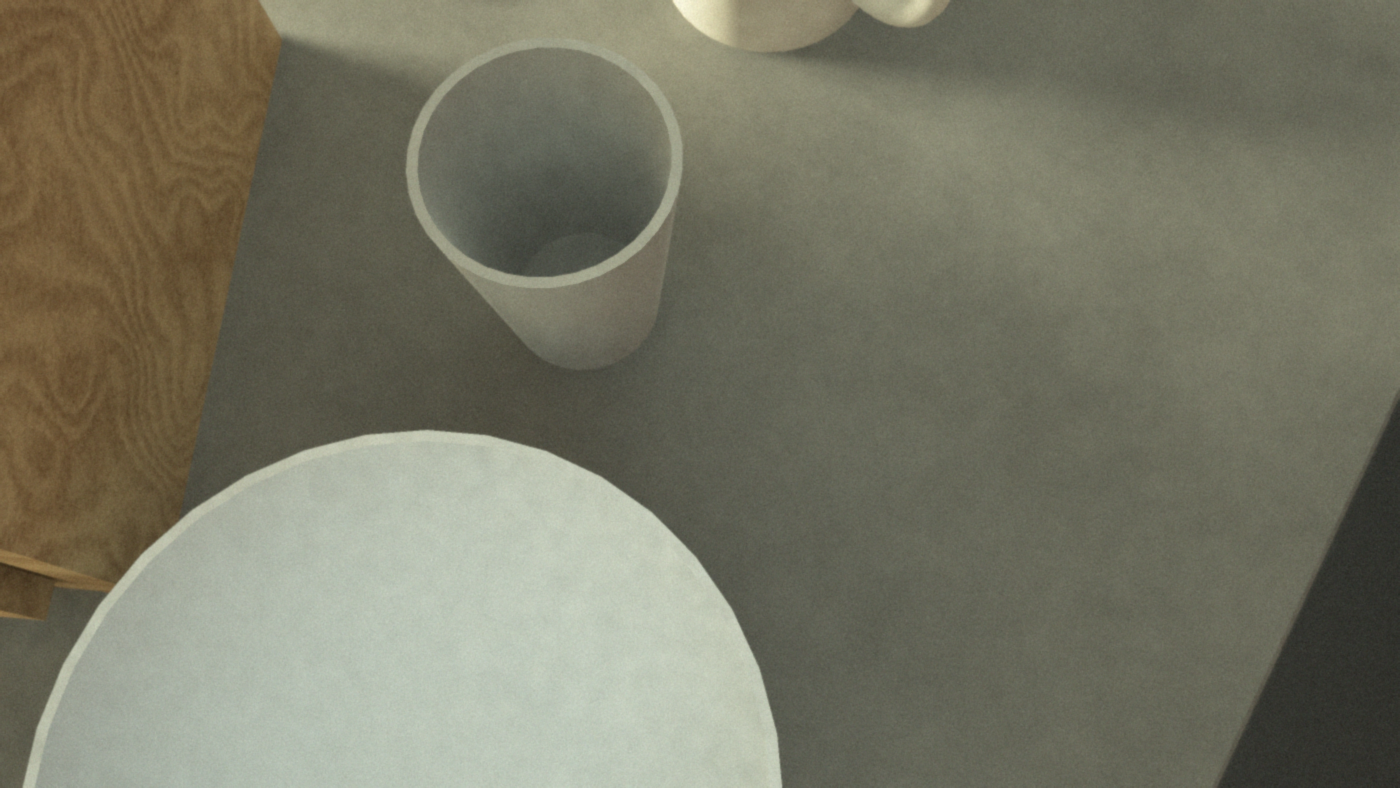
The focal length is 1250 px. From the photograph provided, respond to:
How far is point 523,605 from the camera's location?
386 millimetres

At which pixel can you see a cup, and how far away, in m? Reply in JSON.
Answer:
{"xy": [553, 192], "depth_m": 0.404}

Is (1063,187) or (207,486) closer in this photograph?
(207,486)

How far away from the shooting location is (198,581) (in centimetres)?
35.1

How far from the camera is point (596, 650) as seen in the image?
0.381m

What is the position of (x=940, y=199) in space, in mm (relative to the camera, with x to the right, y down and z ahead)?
(84, -68, 436)

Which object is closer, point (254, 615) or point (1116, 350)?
point (254, 615)

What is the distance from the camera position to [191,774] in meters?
0.361

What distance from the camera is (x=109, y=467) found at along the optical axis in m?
0.360

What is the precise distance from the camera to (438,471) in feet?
1.171

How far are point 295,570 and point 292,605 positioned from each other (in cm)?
1.2

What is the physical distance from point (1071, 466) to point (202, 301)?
28.9 centimetres

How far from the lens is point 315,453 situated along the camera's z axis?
338mm

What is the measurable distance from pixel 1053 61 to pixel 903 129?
6.1 cm

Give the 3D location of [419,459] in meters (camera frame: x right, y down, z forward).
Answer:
(-0.079, 0.018, 0.351)

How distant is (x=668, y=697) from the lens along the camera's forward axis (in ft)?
1.205

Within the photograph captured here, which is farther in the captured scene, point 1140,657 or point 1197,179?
point 1197,179

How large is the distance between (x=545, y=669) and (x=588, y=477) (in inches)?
3.26
